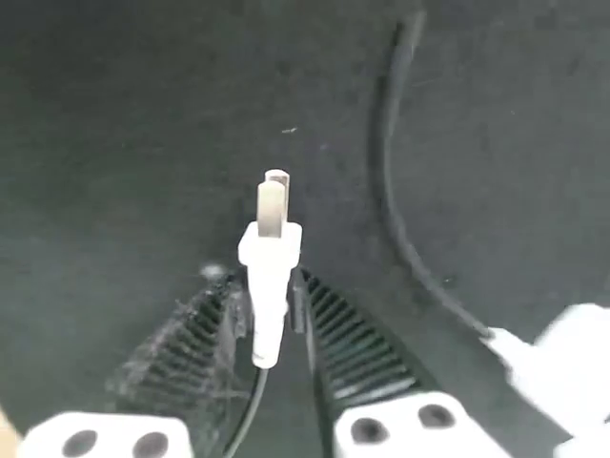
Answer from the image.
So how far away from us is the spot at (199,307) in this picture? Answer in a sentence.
Measured from the camera, the spot at (199,307) is 10.7 cm away.
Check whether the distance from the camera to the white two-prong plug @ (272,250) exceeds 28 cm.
no
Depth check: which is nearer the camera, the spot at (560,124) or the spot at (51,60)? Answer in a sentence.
Measured from the camera, the closer of the spot at (560,124) and the spot at (51,60) is the spot at (51,60).
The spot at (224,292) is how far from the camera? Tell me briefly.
The spot at (224,292) is at a depth of 11.4 cm.
